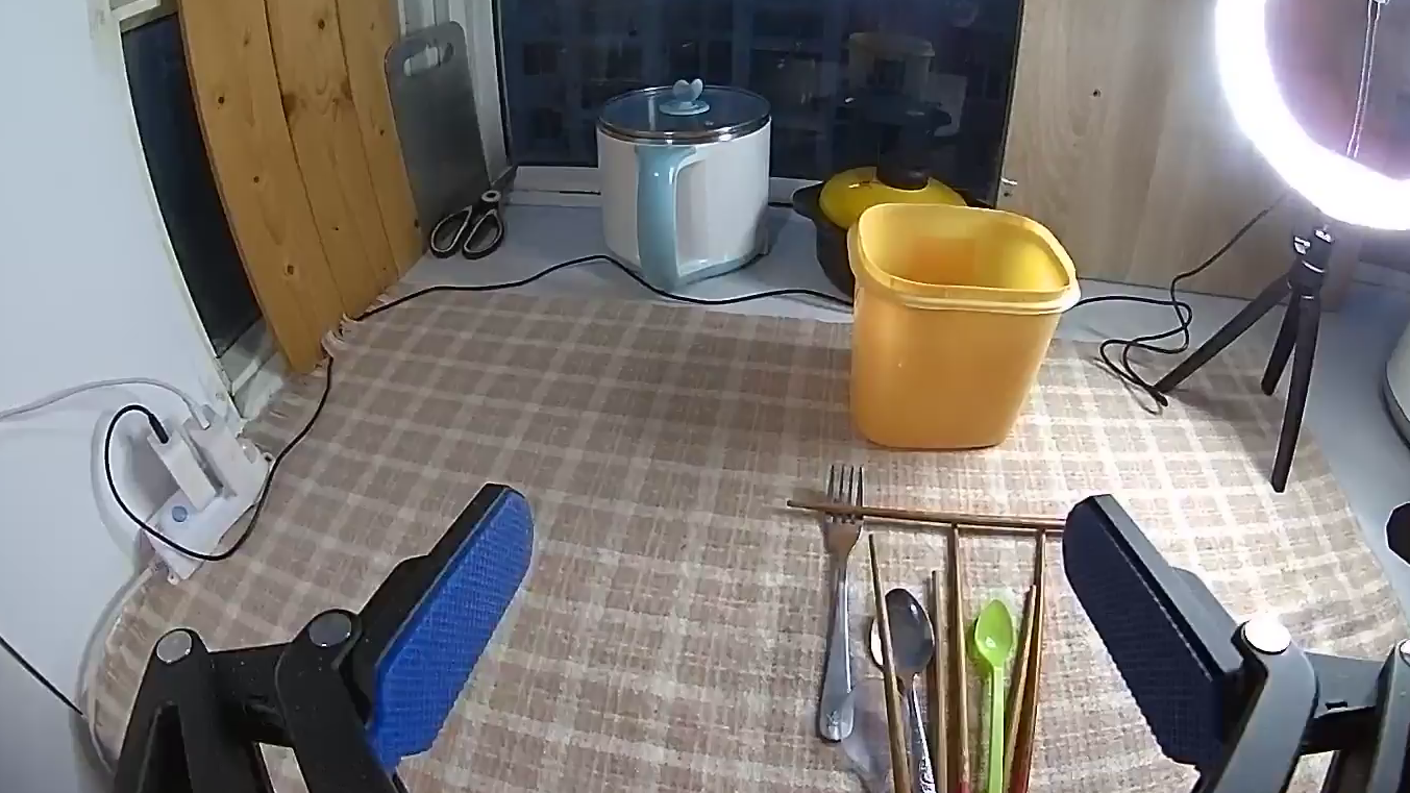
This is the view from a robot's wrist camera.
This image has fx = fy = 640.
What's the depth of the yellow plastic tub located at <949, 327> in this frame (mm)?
368 millimetres
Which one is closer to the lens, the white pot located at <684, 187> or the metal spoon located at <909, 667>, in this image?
The metal spoon
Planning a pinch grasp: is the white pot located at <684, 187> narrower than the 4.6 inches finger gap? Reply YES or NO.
NO
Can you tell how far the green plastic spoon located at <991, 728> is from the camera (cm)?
28.7 centimetres
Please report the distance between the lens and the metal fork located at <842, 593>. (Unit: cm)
36.8 centimetres
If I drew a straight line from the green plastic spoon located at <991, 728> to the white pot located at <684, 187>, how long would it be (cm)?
48.0 centimetres
